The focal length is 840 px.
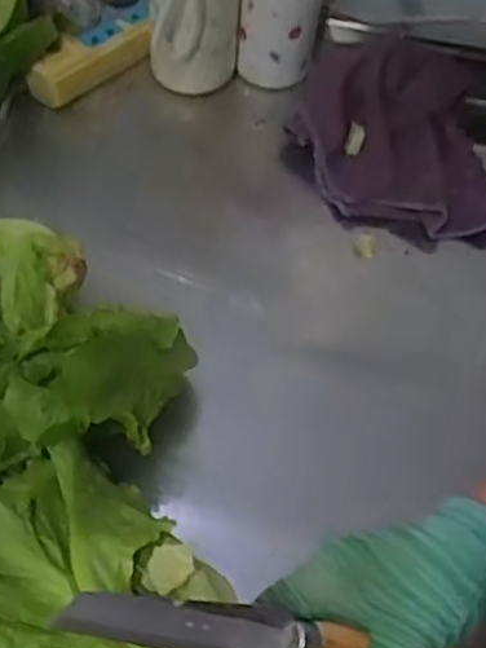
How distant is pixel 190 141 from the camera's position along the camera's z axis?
2.682 ft

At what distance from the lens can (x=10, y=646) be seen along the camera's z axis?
1.243 feet

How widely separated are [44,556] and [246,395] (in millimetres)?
925

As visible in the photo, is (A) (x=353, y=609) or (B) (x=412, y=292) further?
(B) (x=412, y=292)

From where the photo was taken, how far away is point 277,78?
0.78 metres

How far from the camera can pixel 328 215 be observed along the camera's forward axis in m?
0.69

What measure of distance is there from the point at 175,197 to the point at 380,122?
0.843 feet

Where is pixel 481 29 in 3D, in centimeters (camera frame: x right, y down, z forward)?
(21.0, -25.7, 80.8)

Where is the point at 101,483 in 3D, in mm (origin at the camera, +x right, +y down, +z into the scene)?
(-79, 89, 456)

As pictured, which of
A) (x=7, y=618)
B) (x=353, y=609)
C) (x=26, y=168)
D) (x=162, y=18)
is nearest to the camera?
(x=353, y=609)

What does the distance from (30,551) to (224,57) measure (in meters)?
0.47

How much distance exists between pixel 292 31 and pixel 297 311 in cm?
46.0

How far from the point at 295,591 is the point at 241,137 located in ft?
1.76

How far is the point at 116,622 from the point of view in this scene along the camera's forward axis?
299mm

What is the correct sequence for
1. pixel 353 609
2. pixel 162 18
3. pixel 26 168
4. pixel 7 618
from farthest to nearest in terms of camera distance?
pixel 26 168 > pixel 162 18 > pixel 7 618 > pixel 353 609

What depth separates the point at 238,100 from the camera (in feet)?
2.63

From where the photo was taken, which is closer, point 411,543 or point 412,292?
point 411,543

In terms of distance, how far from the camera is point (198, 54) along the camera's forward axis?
2.355ft

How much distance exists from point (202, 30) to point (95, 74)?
0.11m

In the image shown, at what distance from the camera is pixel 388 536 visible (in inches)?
14.95

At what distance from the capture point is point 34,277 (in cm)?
55.4

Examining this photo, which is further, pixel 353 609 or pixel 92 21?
pixel 92 21

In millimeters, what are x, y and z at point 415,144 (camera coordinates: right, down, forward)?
(132, -136, 689)
